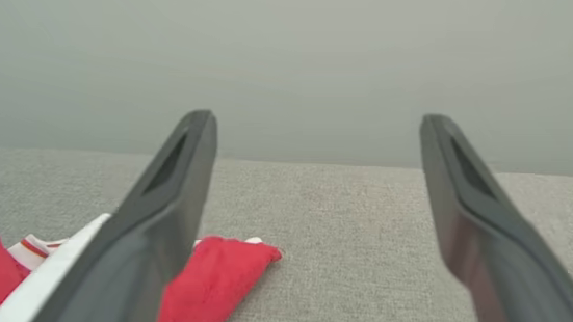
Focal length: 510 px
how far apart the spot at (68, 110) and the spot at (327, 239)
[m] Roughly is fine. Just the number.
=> 0.53
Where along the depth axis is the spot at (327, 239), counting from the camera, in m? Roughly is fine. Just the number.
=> 0.37
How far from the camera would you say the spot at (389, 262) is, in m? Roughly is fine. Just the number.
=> 0.34
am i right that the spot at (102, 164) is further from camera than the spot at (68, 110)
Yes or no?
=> No
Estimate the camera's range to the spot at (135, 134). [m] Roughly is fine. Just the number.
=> 0.75
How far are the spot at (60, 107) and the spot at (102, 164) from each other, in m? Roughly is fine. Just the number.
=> 0.33
